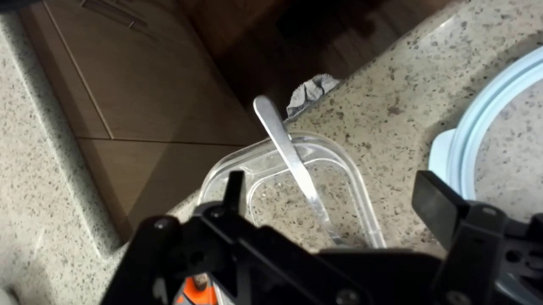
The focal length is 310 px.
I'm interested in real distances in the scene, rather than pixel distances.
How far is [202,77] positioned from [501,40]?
88.0 cm

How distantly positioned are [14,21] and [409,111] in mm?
552

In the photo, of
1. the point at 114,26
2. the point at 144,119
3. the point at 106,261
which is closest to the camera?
the point at 106,261

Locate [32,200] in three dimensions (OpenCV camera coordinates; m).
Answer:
(-0.314, 0.062, 0.405)

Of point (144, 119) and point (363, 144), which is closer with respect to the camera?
point (363, 144)

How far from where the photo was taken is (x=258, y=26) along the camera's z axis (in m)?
1.211

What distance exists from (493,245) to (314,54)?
1.115m

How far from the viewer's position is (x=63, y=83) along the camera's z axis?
1.607 ft

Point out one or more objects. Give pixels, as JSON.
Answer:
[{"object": "clear bowl", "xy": [280, 199]}]

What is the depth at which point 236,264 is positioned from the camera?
0.321ft

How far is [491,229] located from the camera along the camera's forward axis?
102mm

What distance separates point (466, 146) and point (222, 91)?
0.921 metres

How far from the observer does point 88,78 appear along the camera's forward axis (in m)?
0.543

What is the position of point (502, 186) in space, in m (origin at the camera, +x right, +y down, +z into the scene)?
(0.157, 0.023, 0.213)

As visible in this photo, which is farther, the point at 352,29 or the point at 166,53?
the point at 352,29

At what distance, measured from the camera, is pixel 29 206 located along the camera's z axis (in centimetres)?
40.8

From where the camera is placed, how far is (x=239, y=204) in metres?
0.129

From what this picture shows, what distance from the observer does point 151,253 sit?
9.3 cm
